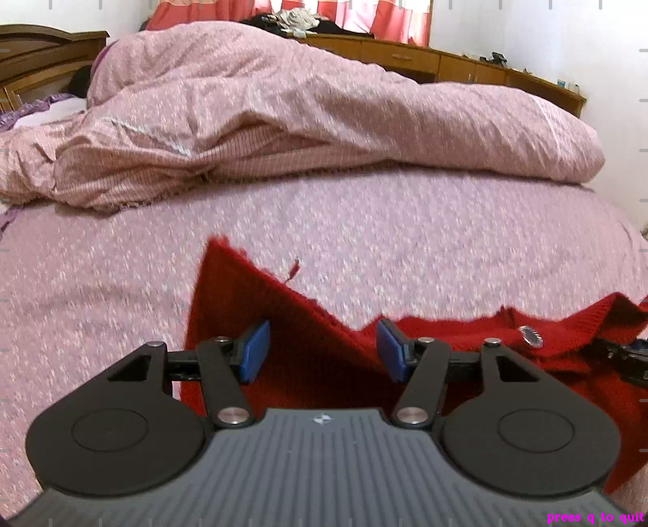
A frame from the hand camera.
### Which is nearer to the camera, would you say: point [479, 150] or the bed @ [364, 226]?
bed @ [364, 226]

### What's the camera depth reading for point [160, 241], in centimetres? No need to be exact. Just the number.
36

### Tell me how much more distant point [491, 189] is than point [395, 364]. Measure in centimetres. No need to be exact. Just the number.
41

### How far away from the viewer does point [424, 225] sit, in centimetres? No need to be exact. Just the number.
41

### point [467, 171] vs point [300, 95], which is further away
point [467, 171]

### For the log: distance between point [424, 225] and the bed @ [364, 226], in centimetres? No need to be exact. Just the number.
9

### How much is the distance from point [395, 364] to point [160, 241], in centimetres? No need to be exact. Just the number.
36

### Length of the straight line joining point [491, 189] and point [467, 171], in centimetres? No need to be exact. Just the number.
8

